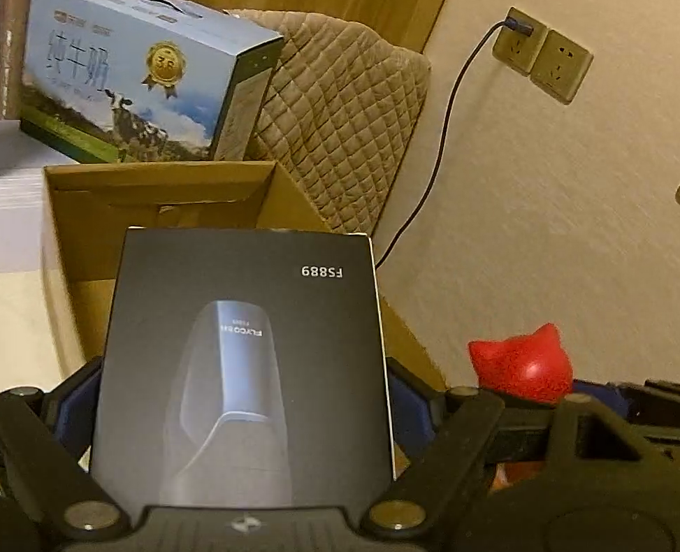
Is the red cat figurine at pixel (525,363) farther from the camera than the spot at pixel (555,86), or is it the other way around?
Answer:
The spot at pixel (555,86) lies farther out.
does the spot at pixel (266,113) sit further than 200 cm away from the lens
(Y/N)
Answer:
N
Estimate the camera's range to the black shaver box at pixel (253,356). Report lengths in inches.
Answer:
5.1 in or so.
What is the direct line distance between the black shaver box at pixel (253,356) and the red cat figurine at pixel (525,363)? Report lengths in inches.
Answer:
Close to 5.4 in.
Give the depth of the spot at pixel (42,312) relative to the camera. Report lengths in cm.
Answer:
39.2 cm or so.
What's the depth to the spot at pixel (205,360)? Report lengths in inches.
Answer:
About 5.0 in from the camera.
